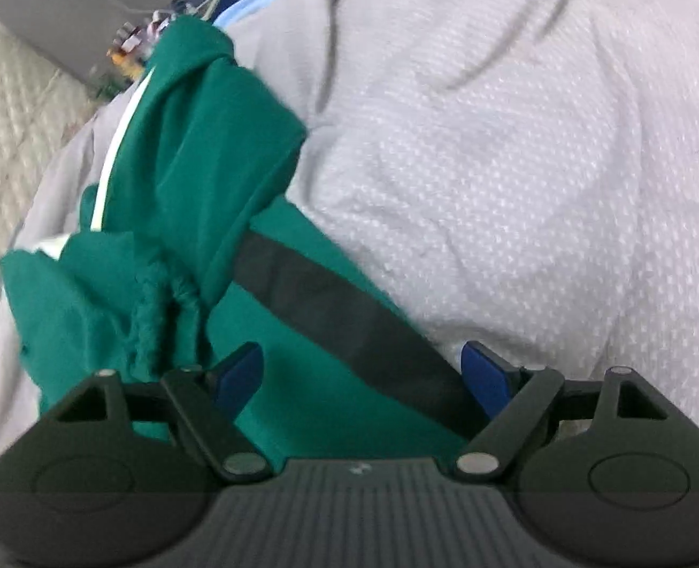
**How much larger is the depth of point 90,82 than that of point 309,60? Answer in a sentence.**
My estimate is 0.646 meters.

**How far is it from point 359,142 over to point 309,60? Tell me briefly.**
0.114 meters

**How much distance lies between point 486,539 and point 414,121, point to point? Tell me briefly.**
0.182 meters or so.

**What is the depth value of point 359,142? Tell me briefly.**
Somewhere near 0.201 meters.

**Give the depth of point 414,121 relative to the camera. Tell me briefly.**
0.183 meters, roughly.

